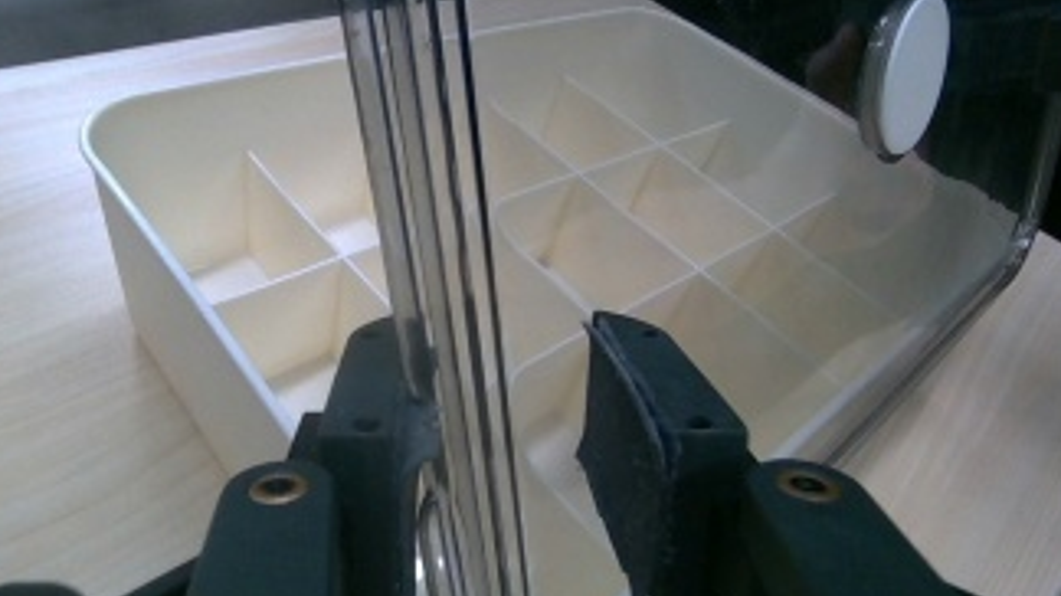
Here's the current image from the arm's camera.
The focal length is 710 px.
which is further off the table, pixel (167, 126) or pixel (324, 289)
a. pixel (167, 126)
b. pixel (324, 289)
a.
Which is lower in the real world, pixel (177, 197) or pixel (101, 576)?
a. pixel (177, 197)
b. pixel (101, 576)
b.
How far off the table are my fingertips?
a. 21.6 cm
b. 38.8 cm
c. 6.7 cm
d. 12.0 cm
d.
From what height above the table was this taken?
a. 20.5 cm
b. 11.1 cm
a.
